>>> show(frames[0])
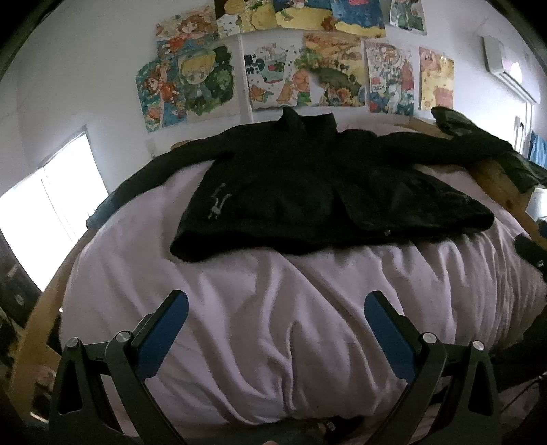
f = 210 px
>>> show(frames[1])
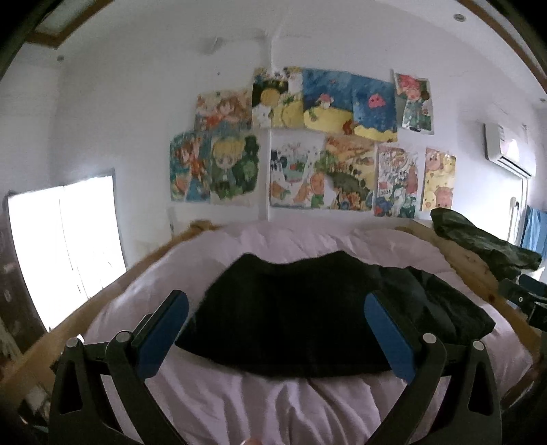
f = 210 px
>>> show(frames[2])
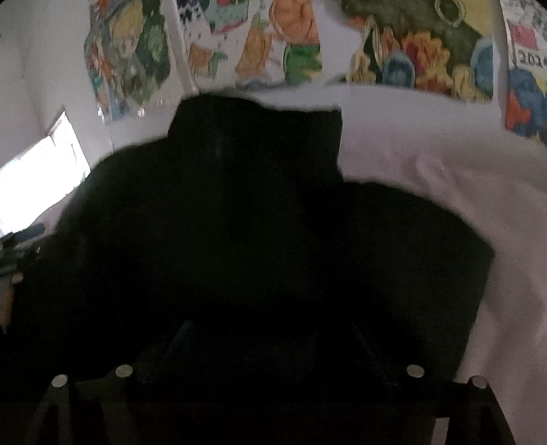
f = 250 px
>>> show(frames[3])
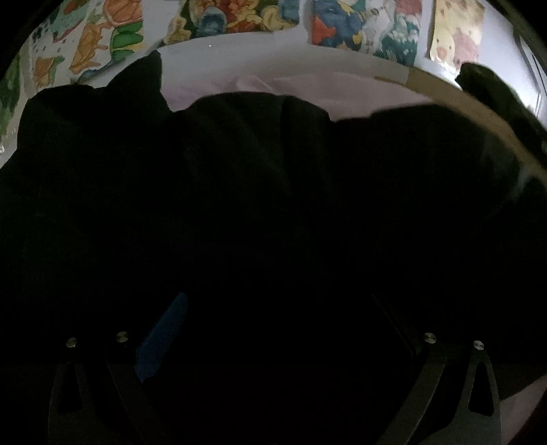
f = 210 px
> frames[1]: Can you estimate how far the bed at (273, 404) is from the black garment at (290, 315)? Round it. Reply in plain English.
13 centimeters or so.
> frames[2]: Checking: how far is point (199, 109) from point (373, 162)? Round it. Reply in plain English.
Best guess: 22 centimeters.
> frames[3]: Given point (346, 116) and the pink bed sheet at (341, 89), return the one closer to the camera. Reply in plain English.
That would be point (346, 116).
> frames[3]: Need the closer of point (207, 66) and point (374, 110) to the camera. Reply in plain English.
point (374, 110)
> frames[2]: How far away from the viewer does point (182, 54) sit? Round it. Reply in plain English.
39 centimeters.
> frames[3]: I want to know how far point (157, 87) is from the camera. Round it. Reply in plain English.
Its depth is about 14 centimeters.
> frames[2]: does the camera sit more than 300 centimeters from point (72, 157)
No
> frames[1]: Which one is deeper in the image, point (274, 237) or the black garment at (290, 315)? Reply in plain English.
That's point (274, 237).
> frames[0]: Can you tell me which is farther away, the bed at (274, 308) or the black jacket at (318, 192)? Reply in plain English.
The black jacket is farther.
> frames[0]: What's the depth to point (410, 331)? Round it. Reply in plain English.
Point (410, 331) sits about 7 centimeters away.
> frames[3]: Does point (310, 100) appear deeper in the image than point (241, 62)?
No
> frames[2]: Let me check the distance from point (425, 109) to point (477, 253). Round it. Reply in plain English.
Just about 25 centimeters.
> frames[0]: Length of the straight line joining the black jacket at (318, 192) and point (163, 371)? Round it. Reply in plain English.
Around 30 centimeters, point to point.
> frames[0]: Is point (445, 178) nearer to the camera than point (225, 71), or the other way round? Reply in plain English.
Point (445, 178) is closer.
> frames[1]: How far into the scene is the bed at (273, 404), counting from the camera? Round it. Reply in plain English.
Around 20 centimeters.
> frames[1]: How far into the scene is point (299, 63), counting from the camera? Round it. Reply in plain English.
Point (299, 63) sits about 81 centimeters away.
